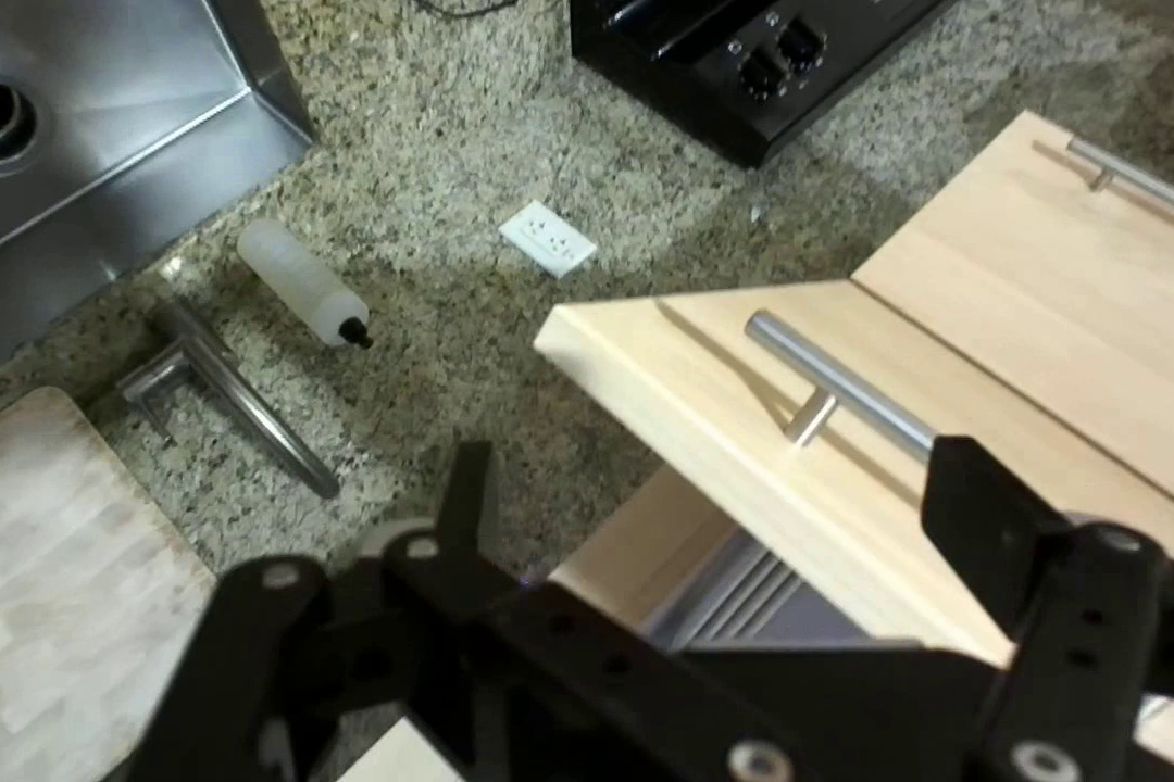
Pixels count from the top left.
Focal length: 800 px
Which way would a fan aimed from the brushed-steel bar handle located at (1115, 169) at the granite push the air, right or left as seen by the camera?

left

Which of the granite or the brushed-steel bar handle could the wrist camera touch with a longer straight move?

the granite

Rotate the picture 90 degrees clockwise: which edge, bottom or top, is the brushed-steel bar handle now closer to?

bottom

Suppose someone pokes the bottle located at (324, 302) so it slides right in the picture; does it go toward the centre or away from the centre of the frame?

toward the centre

Suppose a laser rangefinder on the camera measures both. Which reflection returns later, the brushed-steel bar handle or the granite?

the granite

Is the horizontal gap from the bottle located at (324, 302) to the right edge bigger than half the image width?

yes

